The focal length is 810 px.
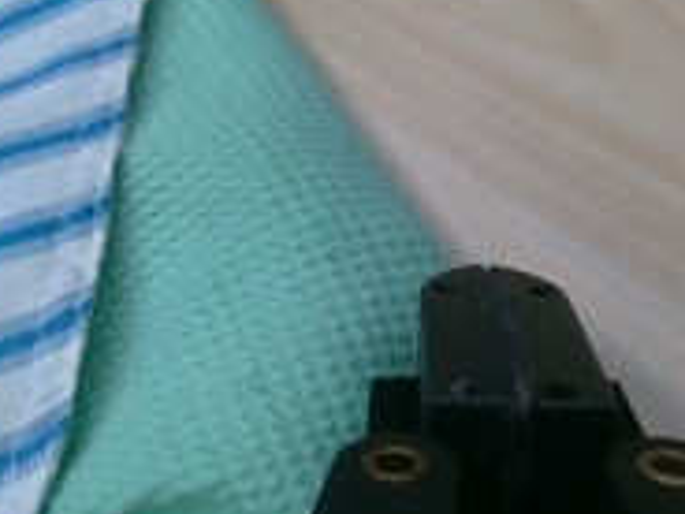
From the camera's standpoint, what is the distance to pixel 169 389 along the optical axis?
0.101 meters

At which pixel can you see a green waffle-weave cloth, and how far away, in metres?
(251, 255), 0.110 metres

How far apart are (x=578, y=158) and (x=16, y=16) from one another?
0.379 feet

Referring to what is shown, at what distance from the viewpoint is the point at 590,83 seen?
144 mm

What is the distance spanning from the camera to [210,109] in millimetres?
141

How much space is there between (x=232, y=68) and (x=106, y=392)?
0.221 feet

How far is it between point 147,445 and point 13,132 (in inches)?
3.00

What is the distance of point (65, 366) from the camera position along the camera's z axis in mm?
111

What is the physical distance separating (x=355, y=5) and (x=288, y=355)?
89mm

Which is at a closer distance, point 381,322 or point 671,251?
point 381,322

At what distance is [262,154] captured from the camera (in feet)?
0.422

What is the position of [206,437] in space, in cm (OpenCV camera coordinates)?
(-1.6, 2.1, 9.5)

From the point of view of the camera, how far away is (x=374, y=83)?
0.497 ft

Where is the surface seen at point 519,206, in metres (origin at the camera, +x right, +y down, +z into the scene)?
(0.030, -0.008, 0.135)

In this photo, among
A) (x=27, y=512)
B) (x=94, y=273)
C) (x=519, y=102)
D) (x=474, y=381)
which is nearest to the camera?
(x=474, y=381)

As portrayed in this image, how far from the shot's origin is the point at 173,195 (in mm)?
128

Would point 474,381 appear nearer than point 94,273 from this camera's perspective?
Yes

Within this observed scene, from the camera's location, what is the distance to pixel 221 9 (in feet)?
0.534
